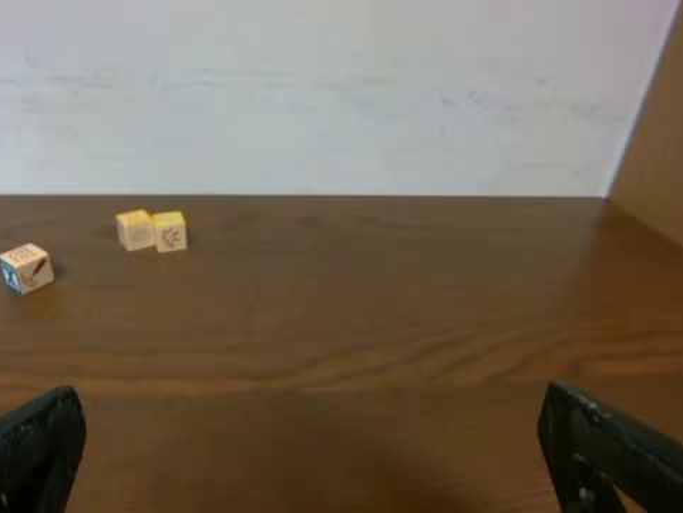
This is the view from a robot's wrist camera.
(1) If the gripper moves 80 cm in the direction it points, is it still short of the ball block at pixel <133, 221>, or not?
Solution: No.
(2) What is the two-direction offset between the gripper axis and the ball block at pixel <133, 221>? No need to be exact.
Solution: 7 in left; 4 in down.
